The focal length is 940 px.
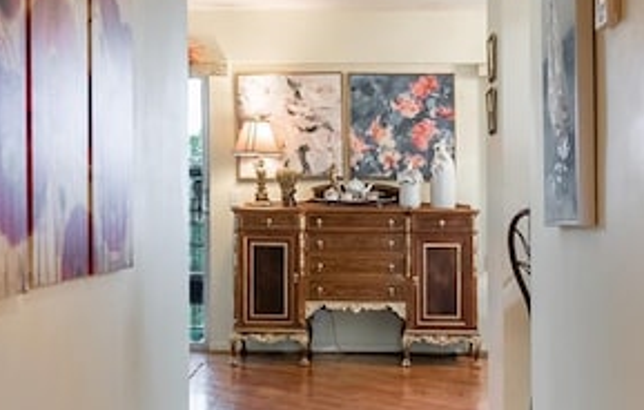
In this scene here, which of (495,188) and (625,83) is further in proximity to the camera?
(495,188)

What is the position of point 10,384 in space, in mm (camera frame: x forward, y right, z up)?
(1472, -494, -284)

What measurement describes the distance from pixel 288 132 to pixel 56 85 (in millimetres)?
5838

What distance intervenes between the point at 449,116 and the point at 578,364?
509cm

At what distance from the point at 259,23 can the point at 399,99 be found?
1258 mm

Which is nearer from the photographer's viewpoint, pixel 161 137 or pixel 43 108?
pixel 43 108

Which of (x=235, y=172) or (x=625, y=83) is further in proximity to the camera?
(x=235, y=172)

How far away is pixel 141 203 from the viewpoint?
7.61 ft

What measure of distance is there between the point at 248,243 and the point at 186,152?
400 cm

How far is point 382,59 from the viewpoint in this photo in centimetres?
745

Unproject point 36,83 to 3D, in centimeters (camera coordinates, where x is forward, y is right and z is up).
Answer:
(154, -46, 20)

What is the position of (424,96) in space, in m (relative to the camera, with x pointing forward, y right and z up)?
(7.43, 0.80, 0.84)

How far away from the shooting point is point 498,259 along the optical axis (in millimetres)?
4575

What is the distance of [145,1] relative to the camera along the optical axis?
238cm

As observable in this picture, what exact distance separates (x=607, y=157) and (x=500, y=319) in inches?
96.6

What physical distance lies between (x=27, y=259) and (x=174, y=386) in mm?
1274

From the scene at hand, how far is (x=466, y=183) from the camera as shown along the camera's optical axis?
24.6 ft

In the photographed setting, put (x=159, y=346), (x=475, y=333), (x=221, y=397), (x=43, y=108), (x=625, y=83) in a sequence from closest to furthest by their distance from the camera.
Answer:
(x=43, y=108) → (x=625, y=83) → (x=159, y=346) → (x=221, y=397) → (x=475, y=333)

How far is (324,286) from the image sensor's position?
6.91 metres

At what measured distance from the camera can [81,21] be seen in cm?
178

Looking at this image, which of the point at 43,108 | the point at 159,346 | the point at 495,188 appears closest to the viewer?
the point at 43,108

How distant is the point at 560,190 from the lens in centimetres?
254

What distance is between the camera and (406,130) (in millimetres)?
7432
